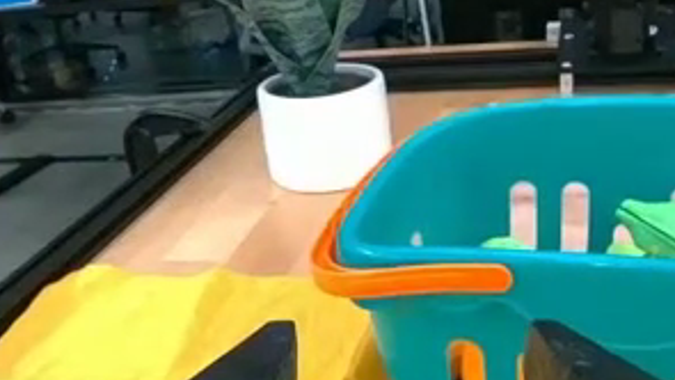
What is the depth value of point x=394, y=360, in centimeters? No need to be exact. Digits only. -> 30
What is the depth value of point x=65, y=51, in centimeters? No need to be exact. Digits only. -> 387
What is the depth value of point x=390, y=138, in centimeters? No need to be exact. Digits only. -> 59
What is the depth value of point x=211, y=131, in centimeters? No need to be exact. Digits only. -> 69
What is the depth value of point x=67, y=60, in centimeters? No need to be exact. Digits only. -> 388
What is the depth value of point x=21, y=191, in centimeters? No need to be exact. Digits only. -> 311
